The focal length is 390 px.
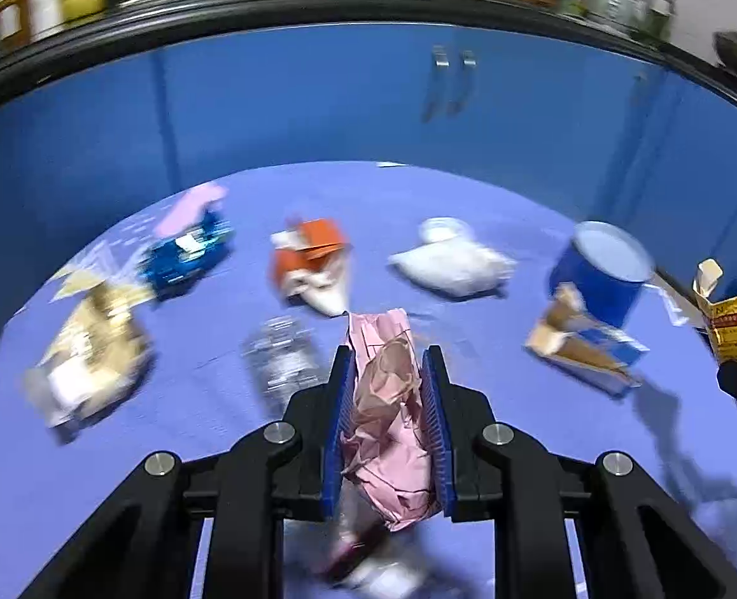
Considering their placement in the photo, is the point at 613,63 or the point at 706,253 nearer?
the point at 613,63

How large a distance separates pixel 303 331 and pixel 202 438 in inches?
3.36

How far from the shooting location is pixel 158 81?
0.950 ft

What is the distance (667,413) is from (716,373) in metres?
0.089

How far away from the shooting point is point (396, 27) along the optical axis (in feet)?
1.241

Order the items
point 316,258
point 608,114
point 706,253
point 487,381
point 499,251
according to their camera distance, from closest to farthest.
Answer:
1. point 487,381
2. point 316,258
3. point 499,251
4. point 608,114
5. point 706,253

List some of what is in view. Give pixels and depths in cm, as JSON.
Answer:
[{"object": "crumpled pink paper bag", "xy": [390, 451], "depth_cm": 9.8}, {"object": "purple cloth", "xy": [199, 431], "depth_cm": 19.3}, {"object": "blue packet", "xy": [186, 254], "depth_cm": 25.1}, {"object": "white bag", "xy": [450, 262], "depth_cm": 26.9}, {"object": "brown wrapper", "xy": [90, 361], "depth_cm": 18.5}, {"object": "orange carton", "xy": [314, 254], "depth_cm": 25.7}]

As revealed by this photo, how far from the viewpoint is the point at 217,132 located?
0.362 metres

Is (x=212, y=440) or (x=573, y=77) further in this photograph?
(x=573, y=77)

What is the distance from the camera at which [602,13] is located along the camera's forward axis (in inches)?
37.85

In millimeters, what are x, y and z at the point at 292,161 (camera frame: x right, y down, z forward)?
(-91, -162, 438)

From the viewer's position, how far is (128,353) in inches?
7.68

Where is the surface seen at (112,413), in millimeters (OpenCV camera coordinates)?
(-151, 70, 189)

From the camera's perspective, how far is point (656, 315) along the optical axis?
0.278 m

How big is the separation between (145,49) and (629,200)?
156.9 cm

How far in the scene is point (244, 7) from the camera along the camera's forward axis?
0.928 feet

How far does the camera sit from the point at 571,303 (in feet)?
0.774

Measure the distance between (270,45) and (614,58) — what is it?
0.802 m
